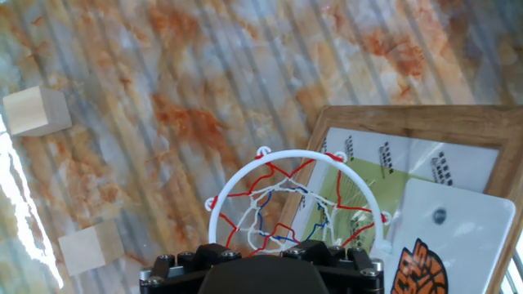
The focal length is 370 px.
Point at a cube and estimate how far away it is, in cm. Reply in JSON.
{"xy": [35, 106], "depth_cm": 53.8}
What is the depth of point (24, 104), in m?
0.540
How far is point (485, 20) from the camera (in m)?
0.537
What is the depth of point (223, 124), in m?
0.574
